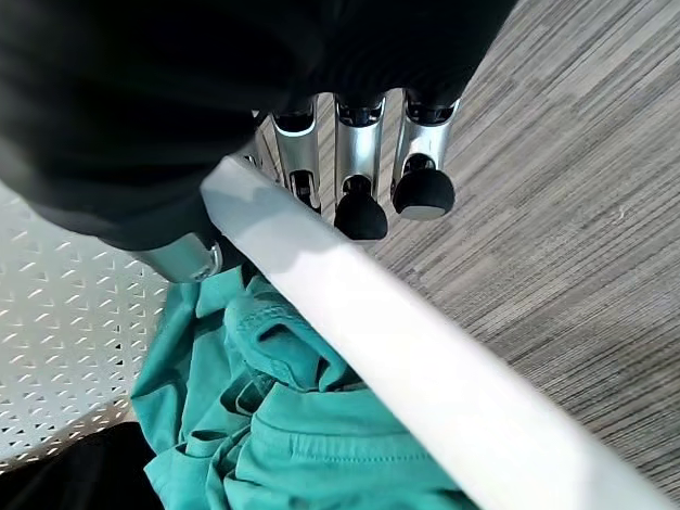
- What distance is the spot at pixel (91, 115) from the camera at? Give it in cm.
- ~5.1 centimeters
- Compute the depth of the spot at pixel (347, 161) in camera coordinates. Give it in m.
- ~0.133 meters
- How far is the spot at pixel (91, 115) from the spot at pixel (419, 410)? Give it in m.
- ~0.073 meters
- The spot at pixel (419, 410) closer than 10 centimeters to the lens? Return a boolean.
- True
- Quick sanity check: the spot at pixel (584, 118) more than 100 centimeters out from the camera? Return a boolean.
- False
